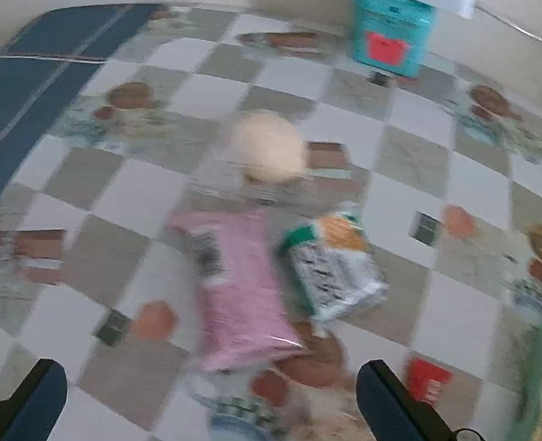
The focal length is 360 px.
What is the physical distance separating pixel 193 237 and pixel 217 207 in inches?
2.20

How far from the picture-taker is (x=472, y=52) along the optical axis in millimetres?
338

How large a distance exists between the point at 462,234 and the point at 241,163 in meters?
0.177

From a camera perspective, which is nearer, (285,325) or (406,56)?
(285,325)

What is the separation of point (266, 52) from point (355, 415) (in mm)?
345

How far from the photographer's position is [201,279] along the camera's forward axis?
0.204 meters

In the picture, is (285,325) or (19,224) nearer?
(285,325)

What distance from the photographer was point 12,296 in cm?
22.9

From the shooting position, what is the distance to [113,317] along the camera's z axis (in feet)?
0.733

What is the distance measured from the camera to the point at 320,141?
0.970ft

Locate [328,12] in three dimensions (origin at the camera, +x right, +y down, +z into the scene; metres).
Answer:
(0.078, -0.248, 0.378)

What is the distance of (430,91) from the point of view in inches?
13.09

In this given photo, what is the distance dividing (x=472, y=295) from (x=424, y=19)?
237 millimetres

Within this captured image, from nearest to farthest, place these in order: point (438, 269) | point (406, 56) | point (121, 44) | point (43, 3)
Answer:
point (438, 269) < point (406, 56) < point (121, 44) < point (43, 3)

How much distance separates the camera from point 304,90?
328 millimetres

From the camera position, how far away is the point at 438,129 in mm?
306

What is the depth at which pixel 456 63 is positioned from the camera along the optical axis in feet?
1.174

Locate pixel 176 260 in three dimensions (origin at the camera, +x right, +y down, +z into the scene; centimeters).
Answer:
(-6.6, 2.7, 24.5)

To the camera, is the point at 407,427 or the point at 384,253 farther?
the point at 384,253

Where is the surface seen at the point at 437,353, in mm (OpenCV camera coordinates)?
(115, 84, 212)

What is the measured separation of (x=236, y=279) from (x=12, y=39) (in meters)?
0.590

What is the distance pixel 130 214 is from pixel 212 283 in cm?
10.6

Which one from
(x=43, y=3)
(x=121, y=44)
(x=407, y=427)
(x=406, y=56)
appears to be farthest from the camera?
(x=43, y=3)
